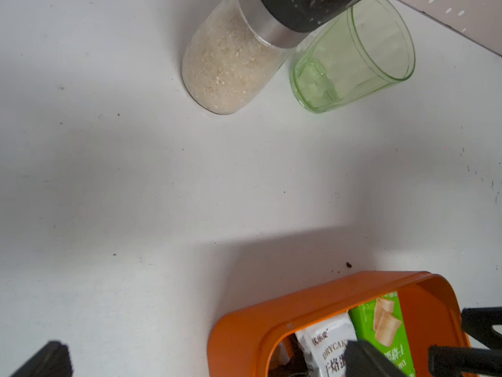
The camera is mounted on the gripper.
From the end effector fingertips to the white packet at (324, 337) it is 13.1 cm.
To grasp the green packet at (378, 317), the jaws have to slide right.
The sideways and vertical offset from the gripper's axis to the translucent green cup at (360, 56) is 10.9 cm right and 6.7 cm up.
Moving straight along its axis, the tool tip reaches the level of the translucent green cup at (360, 56) after 16.9 cm.
The remaining forward travel before the fingers are even with the green packet at (378, 317) is 9.4 cm.
